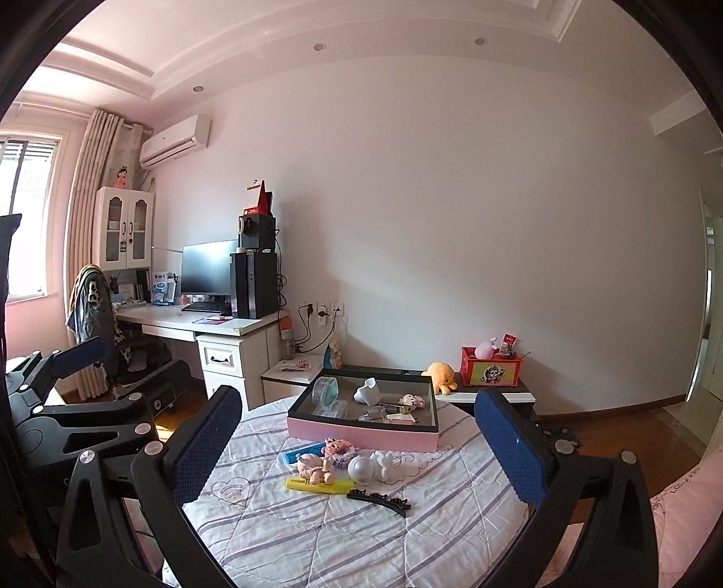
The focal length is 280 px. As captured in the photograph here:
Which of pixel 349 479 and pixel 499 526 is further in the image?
pixel 349 479

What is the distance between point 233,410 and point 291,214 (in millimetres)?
1709

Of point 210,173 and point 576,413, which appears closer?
point 576,413

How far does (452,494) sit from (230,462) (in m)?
0.35

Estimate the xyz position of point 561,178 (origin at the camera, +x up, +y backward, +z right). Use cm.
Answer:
(83.3, -125.8, 130.3)

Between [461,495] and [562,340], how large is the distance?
5.165ft

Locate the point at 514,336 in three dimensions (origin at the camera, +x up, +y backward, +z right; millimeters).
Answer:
(-156, -1466, 939)

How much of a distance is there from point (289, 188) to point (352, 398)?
1451 millimetres

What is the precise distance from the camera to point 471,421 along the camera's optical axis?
0.52 meters

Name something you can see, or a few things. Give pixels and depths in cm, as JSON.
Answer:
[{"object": "tabletop", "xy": [316, 534], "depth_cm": 25.9}, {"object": "round white ball", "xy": [360, 468], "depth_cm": 35.9}, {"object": "pink tray", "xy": [362, 437], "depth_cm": 45.3}]

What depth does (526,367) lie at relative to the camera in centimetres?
147.0

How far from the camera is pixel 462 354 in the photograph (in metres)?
1.52

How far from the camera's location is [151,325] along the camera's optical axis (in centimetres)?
135.2

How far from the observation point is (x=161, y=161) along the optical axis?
1774mm

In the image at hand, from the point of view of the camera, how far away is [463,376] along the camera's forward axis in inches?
56.05

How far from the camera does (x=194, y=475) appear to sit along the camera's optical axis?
64 millimetres

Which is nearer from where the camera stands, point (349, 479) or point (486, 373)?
point (349, 479)

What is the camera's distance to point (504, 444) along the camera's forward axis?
80 millimetres
